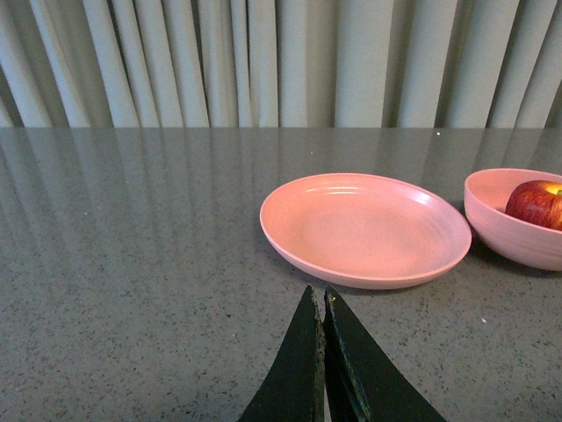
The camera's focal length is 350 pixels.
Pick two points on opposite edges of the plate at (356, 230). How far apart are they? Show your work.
Actual size ≈ 18.3 cm
Edges: (260, 213), (468, 248)
Size in pixels = √((468 − 260)² + (248 − 213)²) = 211 px
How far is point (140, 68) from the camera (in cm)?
64.0
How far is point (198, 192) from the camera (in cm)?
44.3
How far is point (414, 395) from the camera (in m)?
0.062
